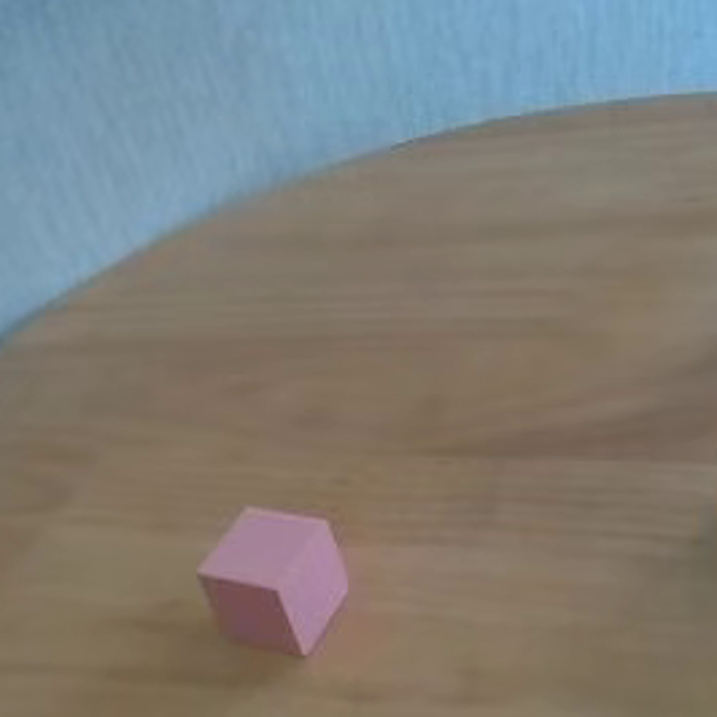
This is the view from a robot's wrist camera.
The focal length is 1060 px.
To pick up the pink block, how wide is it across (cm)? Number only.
4.6

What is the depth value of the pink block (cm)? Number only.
30.4

